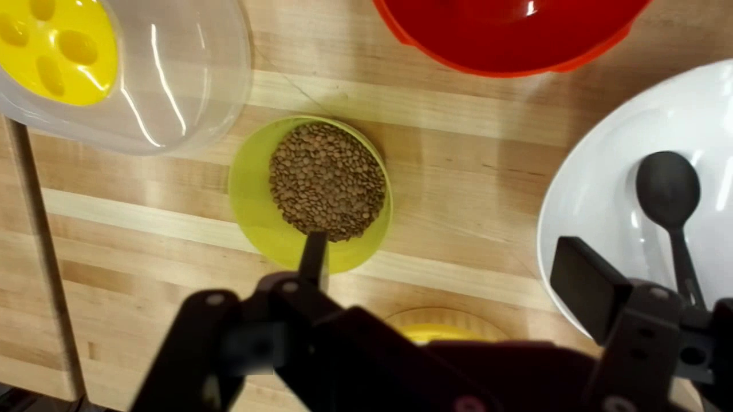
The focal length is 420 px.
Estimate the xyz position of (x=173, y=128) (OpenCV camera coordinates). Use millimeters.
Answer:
(-150, -60, 326)

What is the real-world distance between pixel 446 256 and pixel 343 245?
83 mm

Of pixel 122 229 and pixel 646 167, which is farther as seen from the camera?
pixel 122 229

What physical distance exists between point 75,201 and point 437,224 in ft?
1.11

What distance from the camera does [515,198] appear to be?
30.6 cm

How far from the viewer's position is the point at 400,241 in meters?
0.34

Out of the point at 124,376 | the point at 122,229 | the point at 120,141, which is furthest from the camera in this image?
the point at 124,376

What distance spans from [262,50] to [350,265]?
0.17 metres

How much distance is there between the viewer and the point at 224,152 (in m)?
0.34

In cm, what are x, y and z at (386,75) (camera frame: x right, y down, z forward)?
(1.3, -9.1, 29.3)

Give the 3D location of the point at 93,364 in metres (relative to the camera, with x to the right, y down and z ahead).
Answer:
(-0.321, 0.185, 0.492)

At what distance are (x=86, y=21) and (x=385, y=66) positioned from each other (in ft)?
0.64

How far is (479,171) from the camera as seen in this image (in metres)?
0.30

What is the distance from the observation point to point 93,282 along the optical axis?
0.44 metres

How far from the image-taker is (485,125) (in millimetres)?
291

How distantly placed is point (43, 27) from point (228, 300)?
28.3 cm

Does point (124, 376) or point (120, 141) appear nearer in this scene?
point (120, 141)

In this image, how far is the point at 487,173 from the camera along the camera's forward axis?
0.30 meters

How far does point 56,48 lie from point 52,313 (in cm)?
33.1

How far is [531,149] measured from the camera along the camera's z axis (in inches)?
11.44

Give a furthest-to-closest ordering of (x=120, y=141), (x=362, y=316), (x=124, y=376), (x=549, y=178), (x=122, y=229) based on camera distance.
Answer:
(x=124, y=376)
(x=122, y=229)
(x=120, y=141)
(x=549, y=178)
(x=362, y=316)

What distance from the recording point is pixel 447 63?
206 millimetres

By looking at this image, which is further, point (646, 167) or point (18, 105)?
point (18, 105)
